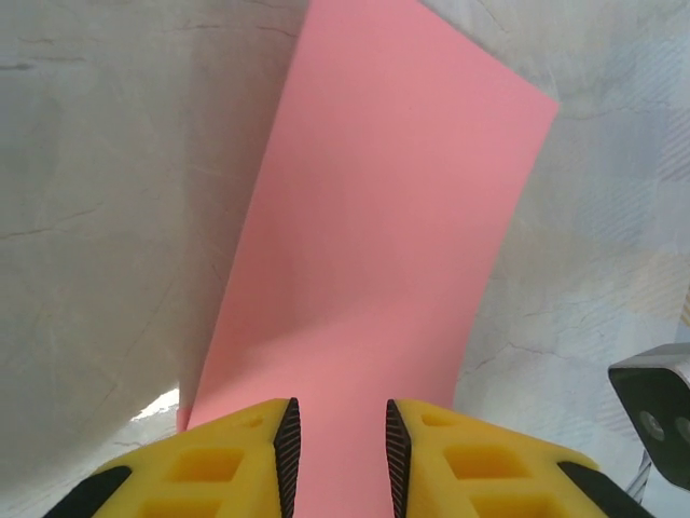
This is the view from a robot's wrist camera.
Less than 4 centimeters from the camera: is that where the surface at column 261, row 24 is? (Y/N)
N
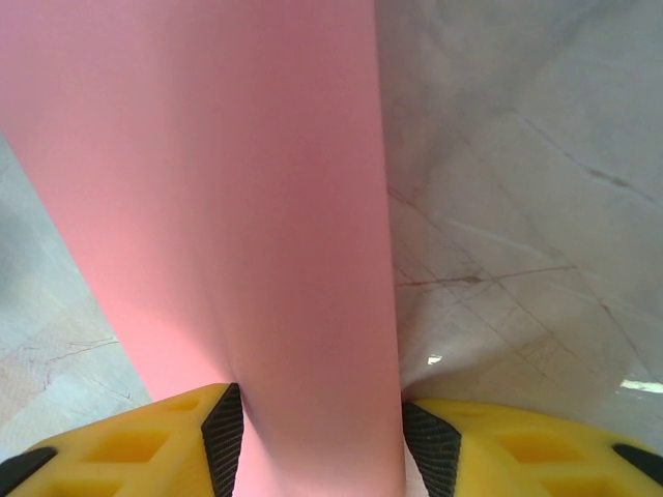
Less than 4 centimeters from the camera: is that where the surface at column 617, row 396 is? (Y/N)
N
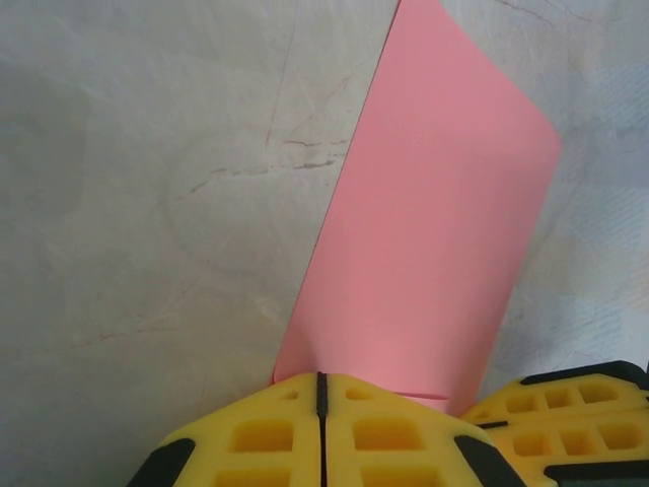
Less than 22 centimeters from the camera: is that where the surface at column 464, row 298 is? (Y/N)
Y
